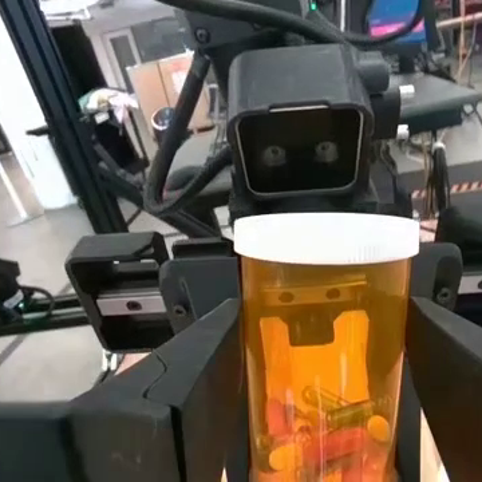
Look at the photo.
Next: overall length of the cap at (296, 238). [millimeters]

41mm.

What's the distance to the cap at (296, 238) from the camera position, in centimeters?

9.1cm.

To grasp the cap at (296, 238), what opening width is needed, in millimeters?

11mm.

